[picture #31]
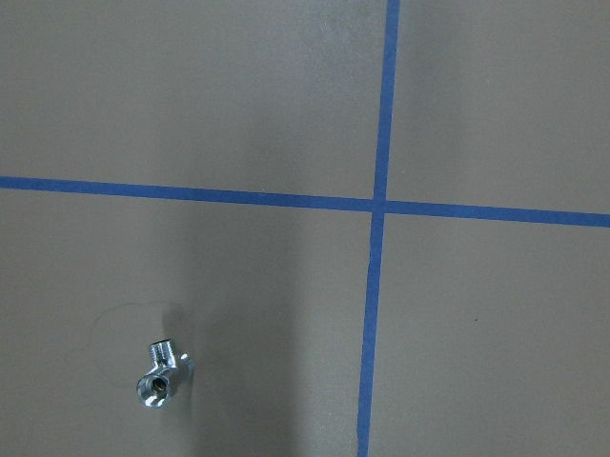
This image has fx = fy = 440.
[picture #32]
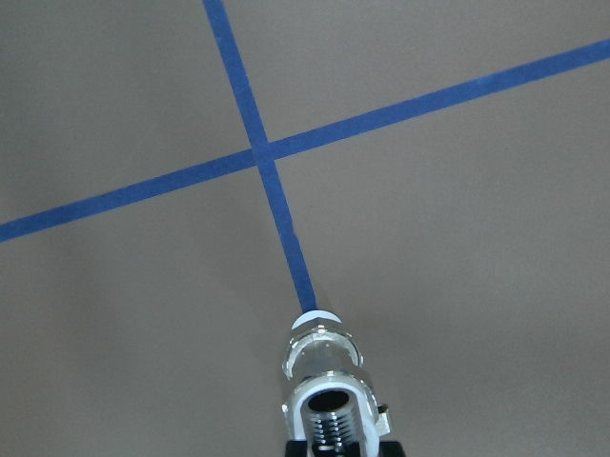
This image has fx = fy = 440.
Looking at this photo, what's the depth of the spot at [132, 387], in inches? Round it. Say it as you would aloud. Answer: Eleven inches
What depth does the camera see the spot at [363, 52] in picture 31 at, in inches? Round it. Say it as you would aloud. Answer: Fourteen inches
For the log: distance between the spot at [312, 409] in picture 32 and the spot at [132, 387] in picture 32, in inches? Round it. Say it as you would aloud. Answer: Six inches
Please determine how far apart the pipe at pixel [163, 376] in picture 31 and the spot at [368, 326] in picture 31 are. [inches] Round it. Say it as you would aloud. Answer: Six inches
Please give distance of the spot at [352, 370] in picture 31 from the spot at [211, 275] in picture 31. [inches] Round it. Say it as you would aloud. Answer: Five inches
